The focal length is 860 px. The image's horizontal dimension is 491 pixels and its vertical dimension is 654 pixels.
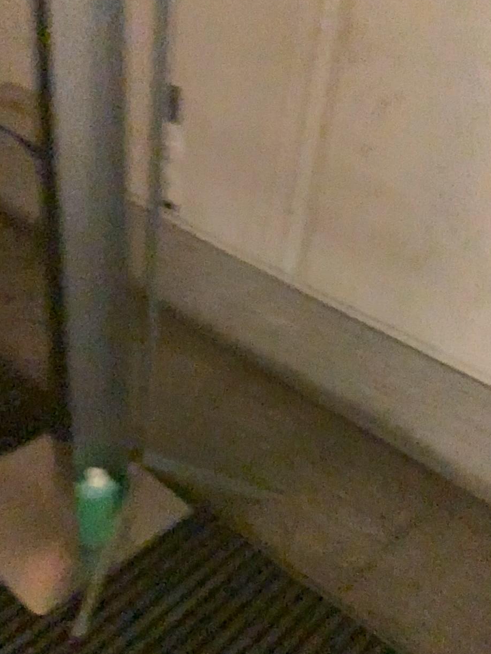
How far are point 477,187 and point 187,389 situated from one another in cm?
87

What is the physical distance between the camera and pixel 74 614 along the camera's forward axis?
61.2 inches

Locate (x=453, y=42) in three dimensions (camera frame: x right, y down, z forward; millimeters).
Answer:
(373, -511, 1564)

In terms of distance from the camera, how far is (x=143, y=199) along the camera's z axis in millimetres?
2246

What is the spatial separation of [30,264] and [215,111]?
76 centimetres

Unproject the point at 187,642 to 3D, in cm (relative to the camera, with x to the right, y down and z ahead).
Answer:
(-10, 57, 154)

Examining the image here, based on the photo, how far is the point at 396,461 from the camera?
2.01m

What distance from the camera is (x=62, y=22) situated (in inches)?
48.2

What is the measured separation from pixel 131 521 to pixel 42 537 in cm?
18

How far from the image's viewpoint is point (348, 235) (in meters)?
1.89

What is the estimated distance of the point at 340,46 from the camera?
1712 millimetres

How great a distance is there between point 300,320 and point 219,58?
2.06 feet

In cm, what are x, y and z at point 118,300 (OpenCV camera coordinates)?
(-31, -6, 210)

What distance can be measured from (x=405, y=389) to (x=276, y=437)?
0.32 meters

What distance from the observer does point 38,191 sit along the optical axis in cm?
133

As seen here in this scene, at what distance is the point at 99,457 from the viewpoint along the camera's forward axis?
173cm

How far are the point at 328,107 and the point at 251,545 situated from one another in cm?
91

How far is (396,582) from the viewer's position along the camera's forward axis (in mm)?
1695
